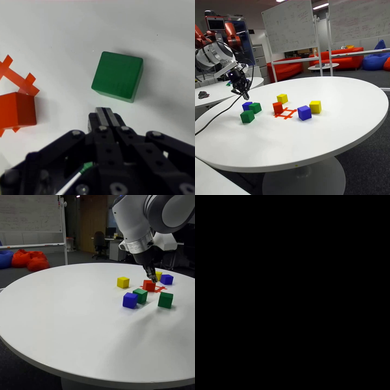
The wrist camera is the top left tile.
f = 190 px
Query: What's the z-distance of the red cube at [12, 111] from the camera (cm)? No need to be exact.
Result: 25
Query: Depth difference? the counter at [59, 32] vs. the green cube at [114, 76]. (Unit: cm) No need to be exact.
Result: 8
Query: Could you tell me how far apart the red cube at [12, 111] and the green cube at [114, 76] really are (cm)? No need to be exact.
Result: 15
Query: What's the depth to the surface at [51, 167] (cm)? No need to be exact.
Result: 9
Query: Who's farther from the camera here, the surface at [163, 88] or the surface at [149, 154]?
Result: surface at [163, 88]
